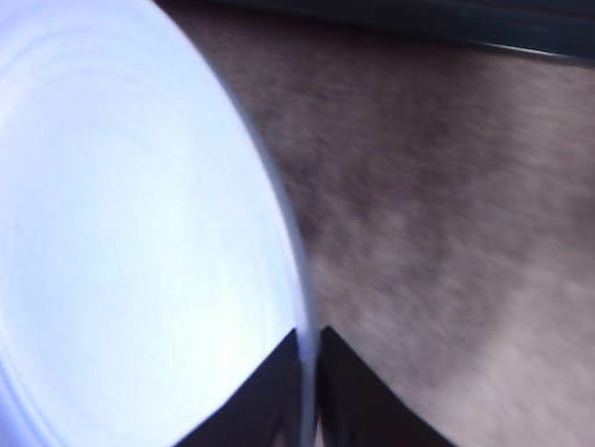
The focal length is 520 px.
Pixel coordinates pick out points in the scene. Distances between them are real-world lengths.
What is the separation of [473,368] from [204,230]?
0.091m

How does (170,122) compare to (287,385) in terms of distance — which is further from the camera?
(170,122)

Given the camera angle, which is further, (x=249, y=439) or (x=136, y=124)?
(x=136, y=124)

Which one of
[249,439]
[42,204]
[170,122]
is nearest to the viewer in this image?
[249,439]

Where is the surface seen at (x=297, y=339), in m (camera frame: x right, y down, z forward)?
(0.000, 0.023, 0.105)

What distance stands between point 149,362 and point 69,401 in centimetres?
5.2

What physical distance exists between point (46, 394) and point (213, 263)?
0.107m

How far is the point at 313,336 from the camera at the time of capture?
104mm

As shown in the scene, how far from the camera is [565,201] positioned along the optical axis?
142 millimetres

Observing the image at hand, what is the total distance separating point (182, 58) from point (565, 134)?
0.103 metres

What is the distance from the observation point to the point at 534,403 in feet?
0.491

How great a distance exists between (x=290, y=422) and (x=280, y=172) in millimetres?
112

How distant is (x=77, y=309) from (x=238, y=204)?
0.085 meters

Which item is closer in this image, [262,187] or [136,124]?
[262,187]

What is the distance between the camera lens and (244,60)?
7.73 inches

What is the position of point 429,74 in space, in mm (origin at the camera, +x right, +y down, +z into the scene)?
(41, -46, 159)

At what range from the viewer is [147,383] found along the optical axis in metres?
0.164

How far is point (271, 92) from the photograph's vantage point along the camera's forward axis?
0.191 m

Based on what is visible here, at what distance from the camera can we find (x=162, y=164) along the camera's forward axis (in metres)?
0.143

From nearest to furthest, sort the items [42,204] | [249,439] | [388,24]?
[249,439]
[388,24]
[42,204]

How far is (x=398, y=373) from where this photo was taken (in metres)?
0.172

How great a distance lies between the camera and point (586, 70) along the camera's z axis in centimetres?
13.7

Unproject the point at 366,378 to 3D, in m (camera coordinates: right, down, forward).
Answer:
(0.012, 0.028, 0.093)
